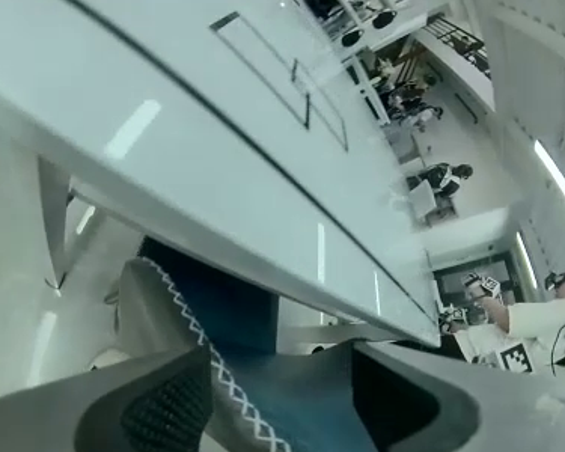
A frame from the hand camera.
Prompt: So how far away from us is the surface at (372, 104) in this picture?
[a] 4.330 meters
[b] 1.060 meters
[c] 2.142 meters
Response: [c] 2.142 meters

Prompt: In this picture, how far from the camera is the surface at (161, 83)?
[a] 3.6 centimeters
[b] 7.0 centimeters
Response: [b] 7.0 centimeters

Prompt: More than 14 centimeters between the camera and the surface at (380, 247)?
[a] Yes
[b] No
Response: [a] Yes

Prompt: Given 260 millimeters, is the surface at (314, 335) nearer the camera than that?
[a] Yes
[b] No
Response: [b] No

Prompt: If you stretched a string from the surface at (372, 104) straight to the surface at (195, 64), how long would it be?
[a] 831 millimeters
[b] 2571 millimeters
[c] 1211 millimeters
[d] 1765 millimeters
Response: [b] 2571 millimeters

